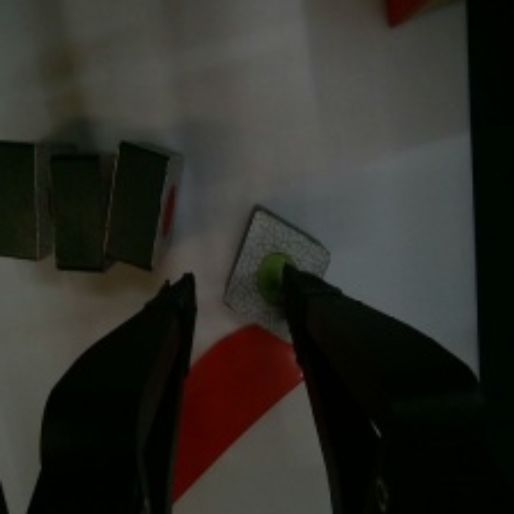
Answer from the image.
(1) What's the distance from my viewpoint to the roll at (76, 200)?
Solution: 0.152 meters
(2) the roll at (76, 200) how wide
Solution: 0.024 meters
